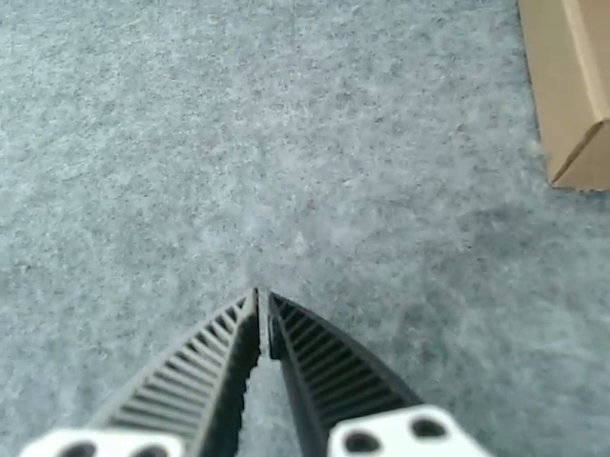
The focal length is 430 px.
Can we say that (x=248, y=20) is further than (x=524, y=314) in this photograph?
Yes

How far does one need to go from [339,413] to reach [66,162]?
0.207 m

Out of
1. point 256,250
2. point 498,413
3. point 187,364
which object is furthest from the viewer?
point 256,250

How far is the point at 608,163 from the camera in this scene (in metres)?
0.156

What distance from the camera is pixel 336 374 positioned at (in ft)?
0.307

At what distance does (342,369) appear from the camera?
94 millimetres

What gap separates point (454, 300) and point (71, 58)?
0.250m

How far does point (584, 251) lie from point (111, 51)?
0.858ft

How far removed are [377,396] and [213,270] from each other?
0.117 meters

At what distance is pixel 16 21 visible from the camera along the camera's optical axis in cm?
27.3

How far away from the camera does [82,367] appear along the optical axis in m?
0.182

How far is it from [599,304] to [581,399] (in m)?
0.036

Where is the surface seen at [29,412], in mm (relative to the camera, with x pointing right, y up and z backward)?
(-114, -75, -178)

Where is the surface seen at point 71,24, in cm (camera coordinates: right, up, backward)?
(-14.4, 12.9, -26.5)

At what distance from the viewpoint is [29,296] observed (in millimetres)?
198

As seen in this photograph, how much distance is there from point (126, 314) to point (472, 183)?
0.161m

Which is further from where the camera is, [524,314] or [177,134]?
[177,134]

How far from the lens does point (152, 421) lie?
8.2 centimetres

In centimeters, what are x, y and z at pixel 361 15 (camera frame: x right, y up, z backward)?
(3.1, 11.9, -23.6)

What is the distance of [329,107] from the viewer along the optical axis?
8.42 inches

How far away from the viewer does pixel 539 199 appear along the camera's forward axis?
17.9cm

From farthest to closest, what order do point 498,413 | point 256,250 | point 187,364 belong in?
point 256,250
point 498,413
point 187,364

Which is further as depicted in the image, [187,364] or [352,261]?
[352,261]
